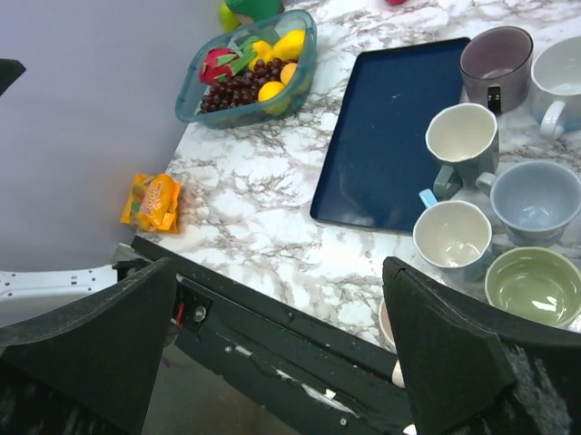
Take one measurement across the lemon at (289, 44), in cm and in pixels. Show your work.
Actual size ~ 6.6 cm
Opposite edges: (283, 60), (295, 30)
Size in pixels = sqrt((295 - 283)**2 + (60 - 30)**2) = 32 px
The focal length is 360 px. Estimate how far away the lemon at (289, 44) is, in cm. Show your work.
Distance = focal length * actual size / size in pixels = 360 * 6.6 / 32 = 74.2 cm
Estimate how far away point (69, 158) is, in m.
0.791
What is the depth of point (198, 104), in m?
0.906
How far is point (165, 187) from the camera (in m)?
0.820
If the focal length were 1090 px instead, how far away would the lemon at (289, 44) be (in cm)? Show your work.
Distance = focal length * actual size / size in pixels = 1090 * 6.6 / 32 = 224.8 cm
